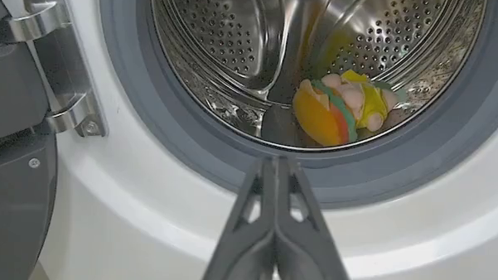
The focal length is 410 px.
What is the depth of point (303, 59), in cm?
73.3
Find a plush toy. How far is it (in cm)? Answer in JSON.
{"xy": [343, 104], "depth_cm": 63.2}
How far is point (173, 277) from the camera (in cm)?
44.0
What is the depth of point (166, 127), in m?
0.360
